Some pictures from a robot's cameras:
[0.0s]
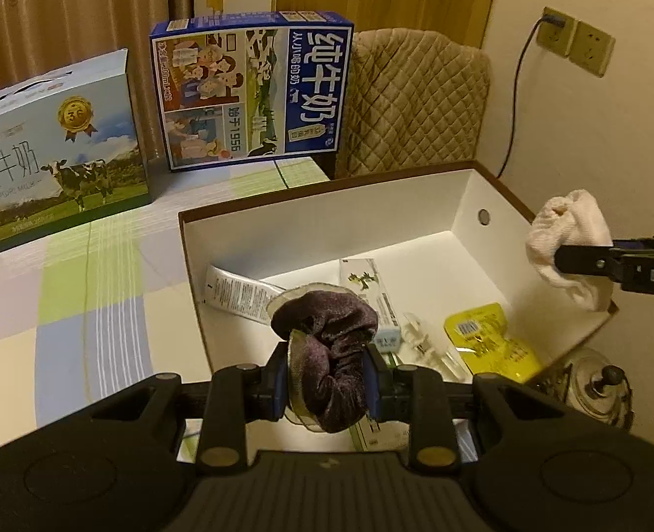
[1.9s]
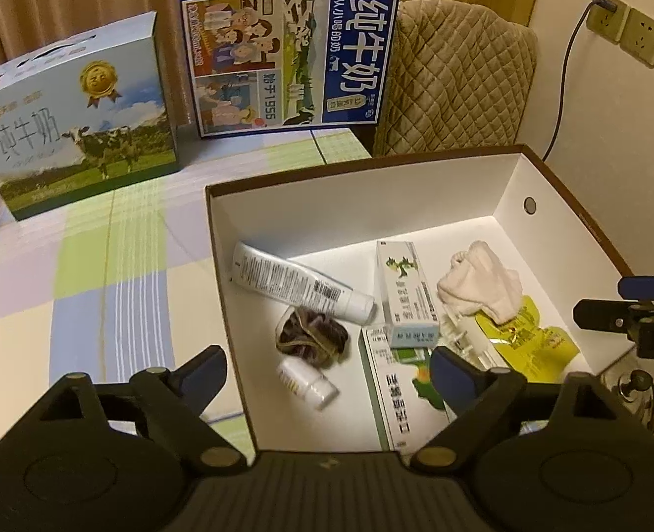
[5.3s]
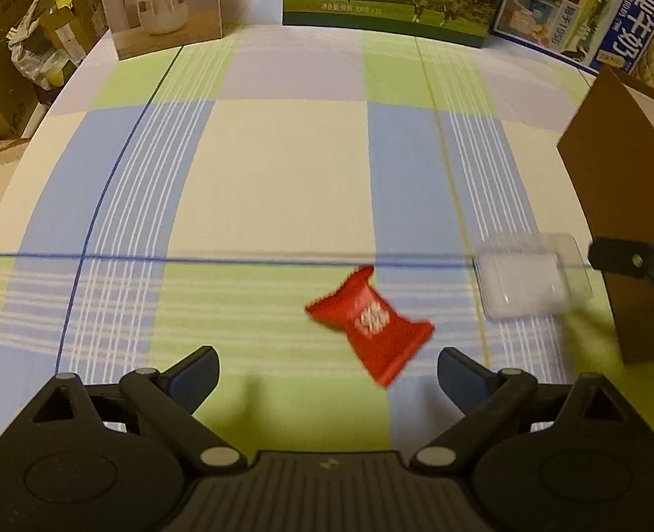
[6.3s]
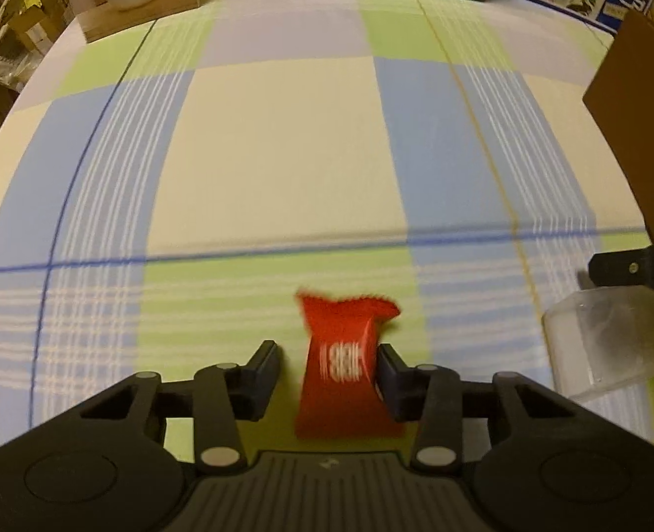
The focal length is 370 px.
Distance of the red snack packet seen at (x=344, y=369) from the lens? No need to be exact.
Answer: 14 centimetres
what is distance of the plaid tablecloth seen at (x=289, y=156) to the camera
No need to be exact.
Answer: 22 centimetres
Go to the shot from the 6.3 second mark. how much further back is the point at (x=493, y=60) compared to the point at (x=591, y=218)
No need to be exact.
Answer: 7 centimetres
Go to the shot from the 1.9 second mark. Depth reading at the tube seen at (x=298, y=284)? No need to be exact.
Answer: 34 centimetres
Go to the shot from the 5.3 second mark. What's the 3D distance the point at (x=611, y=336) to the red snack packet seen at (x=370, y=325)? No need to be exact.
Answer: 21 centimetres
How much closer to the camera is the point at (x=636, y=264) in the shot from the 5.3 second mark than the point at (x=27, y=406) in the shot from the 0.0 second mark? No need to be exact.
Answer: 15 centimetres
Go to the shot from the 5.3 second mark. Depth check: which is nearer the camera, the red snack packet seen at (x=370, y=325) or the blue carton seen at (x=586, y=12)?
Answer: the red snack packet
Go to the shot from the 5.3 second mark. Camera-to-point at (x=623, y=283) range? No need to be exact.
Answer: 23 centimetres
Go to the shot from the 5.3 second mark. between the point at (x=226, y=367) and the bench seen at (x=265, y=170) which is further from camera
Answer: the bench seen at (x=265, y=170)
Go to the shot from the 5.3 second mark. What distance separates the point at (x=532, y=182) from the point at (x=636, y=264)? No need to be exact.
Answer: 21 centimetres
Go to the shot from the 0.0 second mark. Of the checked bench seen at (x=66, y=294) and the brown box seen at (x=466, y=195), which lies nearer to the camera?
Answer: the checked bench
